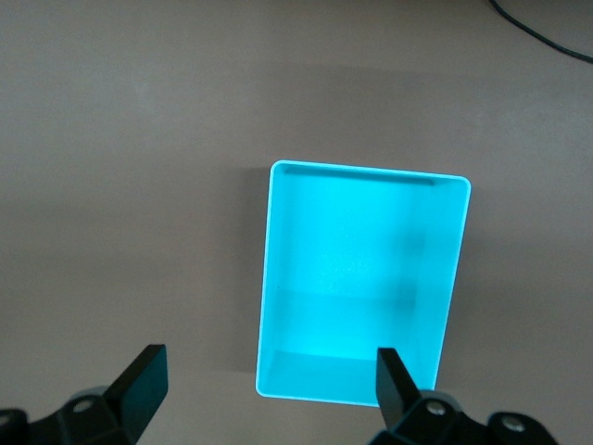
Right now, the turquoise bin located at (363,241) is 39.3 cm from the gripper tips.
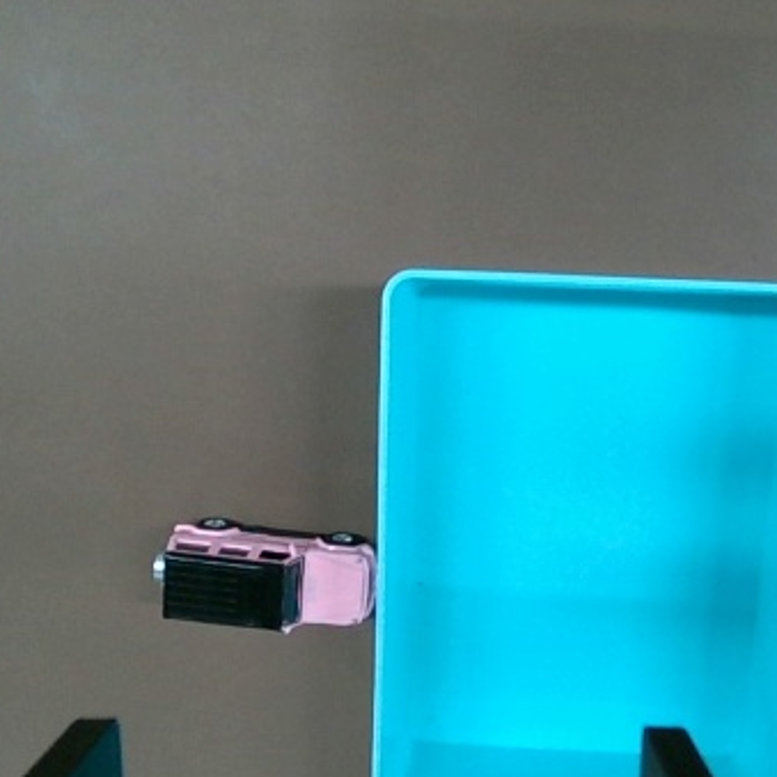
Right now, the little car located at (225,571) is 36.3 cm from the gripper tips.
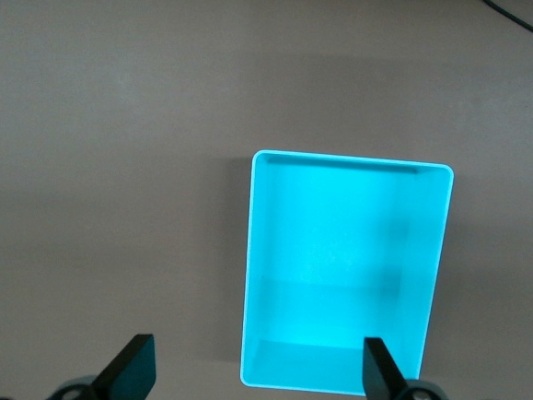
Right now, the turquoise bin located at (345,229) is 38.7 cm from the gripper tips.
